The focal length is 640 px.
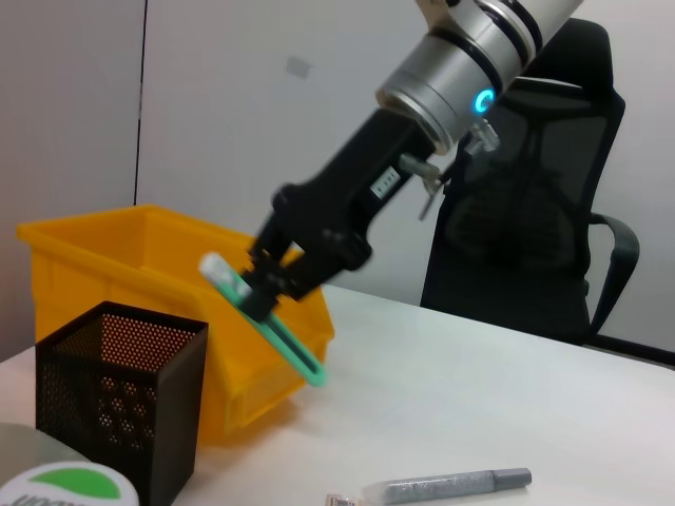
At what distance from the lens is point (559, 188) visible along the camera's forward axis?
2018 millimetres

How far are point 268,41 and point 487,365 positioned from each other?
1.481 ft

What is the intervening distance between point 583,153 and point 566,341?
26.30 inches

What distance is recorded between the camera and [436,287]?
1.812 m

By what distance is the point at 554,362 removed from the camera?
2.276 feet

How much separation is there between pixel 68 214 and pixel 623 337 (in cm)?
249.8

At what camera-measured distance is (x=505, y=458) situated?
50.5 centimetres

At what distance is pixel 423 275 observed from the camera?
32.36 inches

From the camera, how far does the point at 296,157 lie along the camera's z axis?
80.4 centimetres

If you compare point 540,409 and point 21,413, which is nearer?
point 21,413

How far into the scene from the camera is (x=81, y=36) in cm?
65.3

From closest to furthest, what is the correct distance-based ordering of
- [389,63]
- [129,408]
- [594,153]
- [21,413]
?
[129,408] → [21,413] → [389,63] → [594,153]

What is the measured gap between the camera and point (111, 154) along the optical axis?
75.5 cm

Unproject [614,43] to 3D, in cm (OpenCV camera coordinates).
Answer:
(97.2, -72.4, 221.3)

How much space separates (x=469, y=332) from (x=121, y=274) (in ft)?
1.408

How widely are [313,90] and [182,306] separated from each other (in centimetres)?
43.0

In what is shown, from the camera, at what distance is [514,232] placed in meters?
2.058

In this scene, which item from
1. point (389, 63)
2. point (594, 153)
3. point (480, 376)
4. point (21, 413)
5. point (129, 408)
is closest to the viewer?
point (129, 408)

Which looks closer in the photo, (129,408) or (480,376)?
(129,408)

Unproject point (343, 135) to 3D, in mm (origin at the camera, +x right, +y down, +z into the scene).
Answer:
(17, -147, 784)

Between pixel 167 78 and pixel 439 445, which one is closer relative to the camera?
pixel 439 445

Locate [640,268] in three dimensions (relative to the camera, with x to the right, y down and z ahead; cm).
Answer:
(121.1, 5.0, 252.1)

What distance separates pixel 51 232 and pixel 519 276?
1.692 metres
